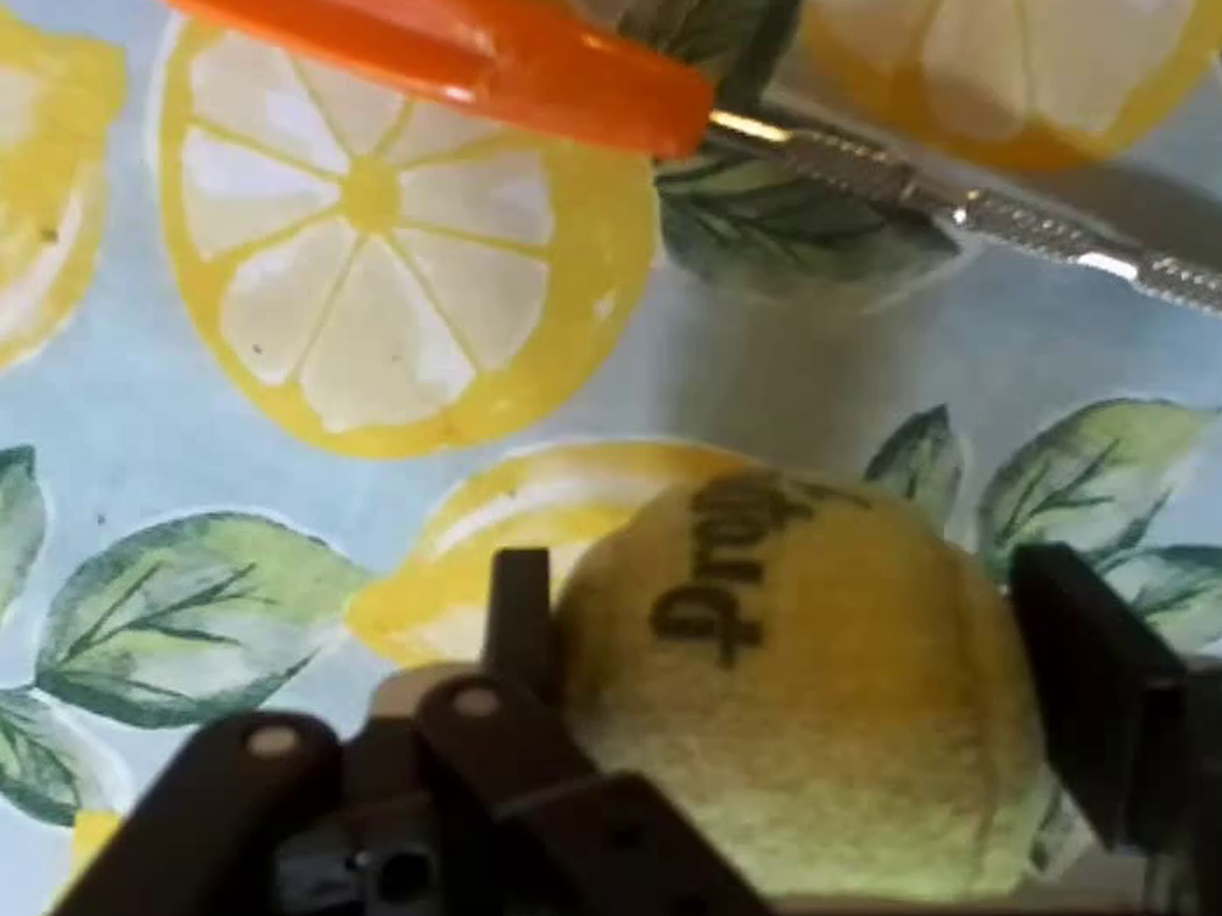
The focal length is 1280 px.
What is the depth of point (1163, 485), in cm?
20.0
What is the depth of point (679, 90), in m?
0.17
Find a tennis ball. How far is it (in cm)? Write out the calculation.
Pixel: (808, 700)
Endpoints: (618, 526), (1031, 852)
Size in the image = √((1031 − 618)² + (852 − 526)²) = 526 px
Actual size ≈ 6.2 cm
Distance from the camera = focal length × actual size / size in the image = 1280 × 6.2 / 526 = 15.1 cm
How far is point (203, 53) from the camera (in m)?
0.18
